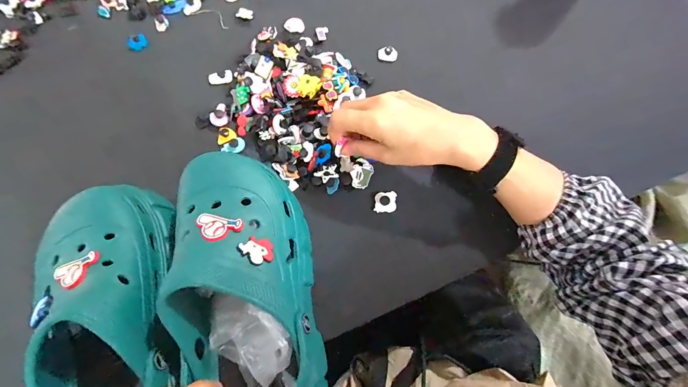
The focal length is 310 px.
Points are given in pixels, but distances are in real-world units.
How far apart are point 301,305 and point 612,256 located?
11.41 inches

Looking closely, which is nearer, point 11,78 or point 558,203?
point 558,203

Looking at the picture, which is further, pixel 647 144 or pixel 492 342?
pixel 647 144

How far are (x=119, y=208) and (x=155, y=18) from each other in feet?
1.108

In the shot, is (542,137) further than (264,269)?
Yes

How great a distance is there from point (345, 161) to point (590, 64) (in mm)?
624

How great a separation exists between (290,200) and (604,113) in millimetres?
751

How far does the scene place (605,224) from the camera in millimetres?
294

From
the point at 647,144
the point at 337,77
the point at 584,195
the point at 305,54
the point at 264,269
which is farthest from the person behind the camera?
the point at 647,144

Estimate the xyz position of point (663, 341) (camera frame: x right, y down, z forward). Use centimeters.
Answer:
(23.1, 10.7, 22.5)

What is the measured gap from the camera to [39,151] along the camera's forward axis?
1.329 ft

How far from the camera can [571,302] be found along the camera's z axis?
31.0 centimetres

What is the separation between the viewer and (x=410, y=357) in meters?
0.417

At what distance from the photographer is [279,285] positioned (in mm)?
251

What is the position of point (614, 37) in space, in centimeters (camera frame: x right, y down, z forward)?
(49.5, -28.5, 56.9)

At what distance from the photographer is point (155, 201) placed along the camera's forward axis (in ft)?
1.036

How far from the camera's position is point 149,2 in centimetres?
47.3

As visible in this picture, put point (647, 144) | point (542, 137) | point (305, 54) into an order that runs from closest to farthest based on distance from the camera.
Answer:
point (305, 54) < point (647, 144) < point (542, 137)

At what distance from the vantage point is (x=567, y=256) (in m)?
0.295

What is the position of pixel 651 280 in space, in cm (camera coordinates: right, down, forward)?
(25.1, 7.1, 25.4)

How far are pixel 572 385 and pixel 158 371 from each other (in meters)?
0.752

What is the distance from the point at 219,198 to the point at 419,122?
191mm

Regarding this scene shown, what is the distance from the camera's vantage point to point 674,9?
0.470 m
